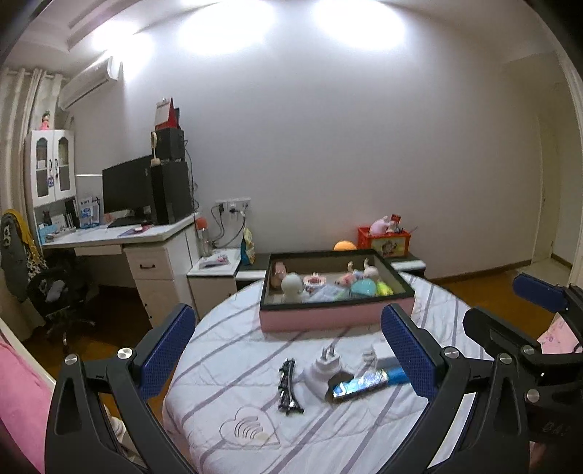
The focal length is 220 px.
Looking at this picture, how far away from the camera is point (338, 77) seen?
1.211 meters

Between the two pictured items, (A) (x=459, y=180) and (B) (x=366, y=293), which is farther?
(A) (x=459, y=180)

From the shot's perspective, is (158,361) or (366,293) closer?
(158,361)

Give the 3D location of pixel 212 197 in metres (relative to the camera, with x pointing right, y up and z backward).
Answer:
(-0.503, 0.293, -1.469)

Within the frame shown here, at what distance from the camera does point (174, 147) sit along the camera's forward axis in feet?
3.787

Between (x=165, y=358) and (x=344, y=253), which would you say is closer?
(x=165, y=358)

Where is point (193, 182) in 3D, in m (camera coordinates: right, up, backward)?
(-0.642, 0.401, -1.437)

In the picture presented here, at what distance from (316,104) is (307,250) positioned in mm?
1012

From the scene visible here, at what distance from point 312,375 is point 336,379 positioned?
0.032m

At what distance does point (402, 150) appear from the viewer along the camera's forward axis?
1.354m

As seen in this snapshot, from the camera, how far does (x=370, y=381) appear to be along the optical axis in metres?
0.232

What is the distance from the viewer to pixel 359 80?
1.210 m

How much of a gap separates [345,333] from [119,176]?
1.707 metres

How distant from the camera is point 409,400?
0.195 meters

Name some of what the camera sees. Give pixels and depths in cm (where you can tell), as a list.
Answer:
- red toy box [384, 243]: 132.6 cm
- monitor [128, 190]: 127.8 cm
- striped white cloth [255, 365]: 28.9 cm
- blue shiny tube [368, 383]: 22.9 cm
- office chair [55, 292]
- white plug adapter [323, 368]: 23.1 cm

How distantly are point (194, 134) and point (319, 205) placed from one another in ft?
3.282

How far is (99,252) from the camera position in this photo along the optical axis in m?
1.010

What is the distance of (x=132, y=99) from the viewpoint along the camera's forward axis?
1228 millimetres
